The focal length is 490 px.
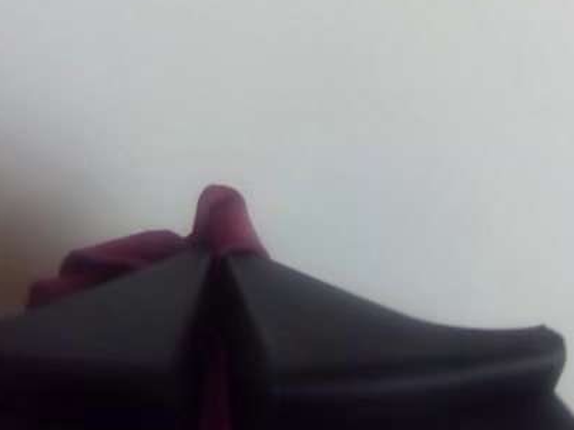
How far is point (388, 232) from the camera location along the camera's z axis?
0.248 m

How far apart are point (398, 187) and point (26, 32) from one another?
19.9cm

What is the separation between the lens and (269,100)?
0.218m

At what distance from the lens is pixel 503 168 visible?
0.235m

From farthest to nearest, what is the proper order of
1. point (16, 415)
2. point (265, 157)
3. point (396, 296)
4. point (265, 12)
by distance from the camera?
point (396, 296) → point (265, 157) → point (265, 12) → point (16, 415)

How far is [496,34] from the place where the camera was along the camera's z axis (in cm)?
20.6

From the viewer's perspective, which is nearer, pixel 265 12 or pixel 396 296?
pixel 265 12

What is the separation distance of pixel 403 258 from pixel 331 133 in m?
0.080

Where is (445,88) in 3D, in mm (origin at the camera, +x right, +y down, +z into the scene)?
(76, -56, 217)

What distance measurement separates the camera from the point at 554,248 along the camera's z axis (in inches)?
10.10

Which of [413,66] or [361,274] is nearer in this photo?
[413,66]

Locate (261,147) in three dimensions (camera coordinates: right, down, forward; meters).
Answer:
(-0.012, -0.032, 0.228)

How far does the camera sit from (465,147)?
9.04 inches

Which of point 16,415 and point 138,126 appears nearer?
point 16,415

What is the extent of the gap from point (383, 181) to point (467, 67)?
68 millimetres

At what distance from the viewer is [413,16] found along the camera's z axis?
20.3cm

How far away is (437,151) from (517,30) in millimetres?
72

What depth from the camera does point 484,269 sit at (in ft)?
0.853

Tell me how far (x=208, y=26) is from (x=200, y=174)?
7.1cm

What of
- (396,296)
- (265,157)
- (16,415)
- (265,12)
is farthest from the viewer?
(396,296)

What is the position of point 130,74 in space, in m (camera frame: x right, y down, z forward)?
(-0.072, -0.064, 0.212)

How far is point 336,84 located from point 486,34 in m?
0.077

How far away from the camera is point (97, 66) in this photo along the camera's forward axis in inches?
8.25
